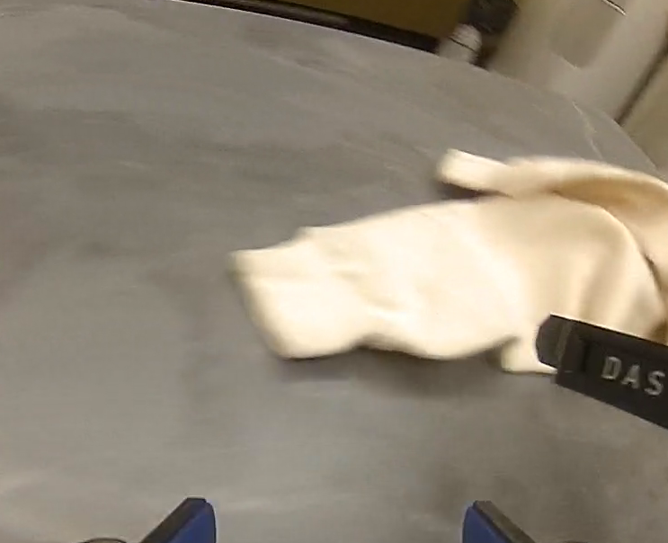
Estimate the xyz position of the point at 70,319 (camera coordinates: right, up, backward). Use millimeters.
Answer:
(-94, -15, -226)

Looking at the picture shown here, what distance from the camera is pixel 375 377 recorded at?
0.268 meters

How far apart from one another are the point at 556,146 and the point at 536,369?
291mm

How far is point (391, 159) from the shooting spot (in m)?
0.407

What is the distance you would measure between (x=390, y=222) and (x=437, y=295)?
48 millimetres

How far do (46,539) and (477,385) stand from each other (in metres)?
0.193

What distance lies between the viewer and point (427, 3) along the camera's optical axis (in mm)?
1396

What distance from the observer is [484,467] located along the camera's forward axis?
254 mm

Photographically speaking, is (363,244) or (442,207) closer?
(363,244)

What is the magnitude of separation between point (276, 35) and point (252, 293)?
288mm

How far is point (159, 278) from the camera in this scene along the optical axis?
260 mm

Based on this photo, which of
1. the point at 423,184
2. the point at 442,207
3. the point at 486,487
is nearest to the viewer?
the point at 486,487

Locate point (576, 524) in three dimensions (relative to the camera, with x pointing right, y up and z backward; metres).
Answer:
(0.101, -0.102, -0.249)

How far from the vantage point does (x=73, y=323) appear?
226 millimetres

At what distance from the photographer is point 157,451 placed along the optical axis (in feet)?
0.669

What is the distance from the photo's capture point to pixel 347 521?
0.214 m

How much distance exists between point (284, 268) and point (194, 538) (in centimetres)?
18.2

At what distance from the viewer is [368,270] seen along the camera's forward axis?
0.304 metres

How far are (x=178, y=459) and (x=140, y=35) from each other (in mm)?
314

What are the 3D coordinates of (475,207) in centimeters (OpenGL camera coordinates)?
(7.8, 3.7, -36.6)

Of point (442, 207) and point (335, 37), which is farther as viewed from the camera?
point (335, 37)

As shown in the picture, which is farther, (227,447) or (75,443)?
(227,447)

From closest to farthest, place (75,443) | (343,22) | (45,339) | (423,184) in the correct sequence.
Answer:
(75,443)
(45,339)
(423,184)
(343,22)
